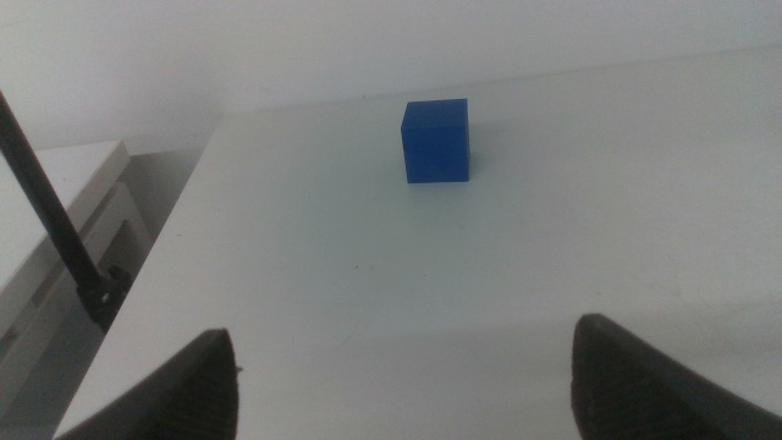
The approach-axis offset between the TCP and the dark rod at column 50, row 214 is 286 mm.
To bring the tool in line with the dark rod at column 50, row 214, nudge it left.
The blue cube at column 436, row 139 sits 305 mm from the gripper's fingertips.
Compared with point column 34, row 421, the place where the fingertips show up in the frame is higher.
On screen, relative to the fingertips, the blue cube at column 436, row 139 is higher.
